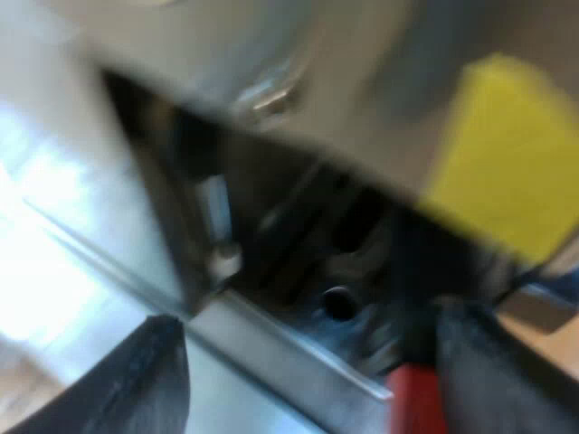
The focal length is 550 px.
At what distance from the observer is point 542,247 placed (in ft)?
0.352

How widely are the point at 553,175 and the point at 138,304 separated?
22.2 centimetres

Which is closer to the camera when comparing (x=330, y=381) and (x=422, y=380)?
(x=422, y=380)

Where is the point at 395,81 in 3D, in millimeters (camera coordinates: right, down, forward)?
(18, -27, 99)

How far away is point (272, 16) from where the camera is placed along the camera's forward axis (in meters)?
0.103

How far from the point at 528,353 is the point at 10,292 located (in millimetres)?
252

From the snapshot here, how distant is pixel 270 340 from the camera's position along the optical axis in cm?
26.8

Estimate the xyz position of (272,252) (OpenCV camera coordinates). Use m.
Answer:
(-0.013, 0.012, 0.289)

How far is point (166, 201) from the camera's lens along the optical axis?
0.650 feet

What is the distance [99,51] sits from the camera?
144 millimetres

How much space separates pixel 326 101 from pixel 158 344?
58 millimetres

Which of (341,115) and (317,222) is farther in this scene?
(317,222)

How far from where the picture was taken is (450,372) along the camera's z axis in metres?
0.110

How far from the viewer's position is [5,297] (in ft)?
0.884

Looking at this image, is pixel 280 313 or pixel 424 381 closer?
pixel 424 381

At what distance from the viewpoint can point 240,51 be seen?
0.377 feet

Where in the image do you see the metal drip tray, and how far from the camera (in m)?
[271, 334], 0.268 m

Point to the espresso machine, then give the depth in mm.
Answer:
[271,54], 111 mm

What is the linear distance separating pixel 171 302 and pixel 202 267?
0.104ft
